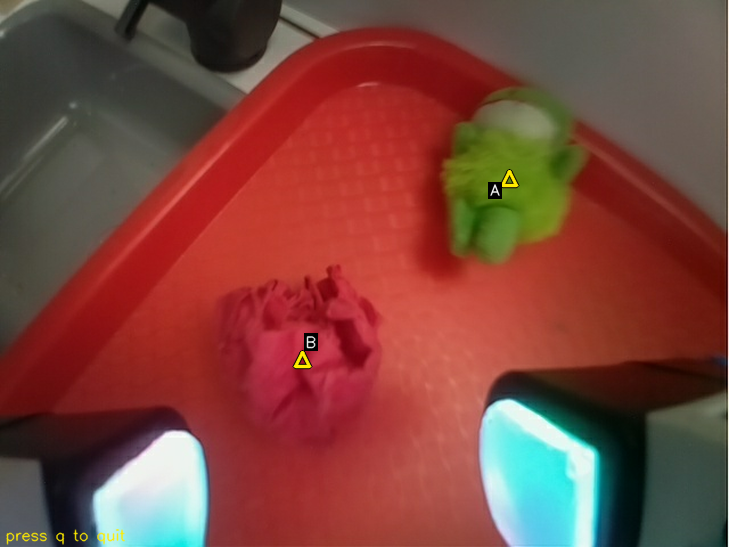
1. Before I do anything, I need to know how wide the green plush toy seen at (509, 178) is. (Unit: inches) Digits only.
1.7
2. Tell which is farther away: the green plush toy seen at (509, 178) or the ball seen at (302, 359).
green plush toy
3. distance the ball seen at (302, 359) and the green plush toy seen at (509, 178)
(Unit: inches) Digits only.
3.4
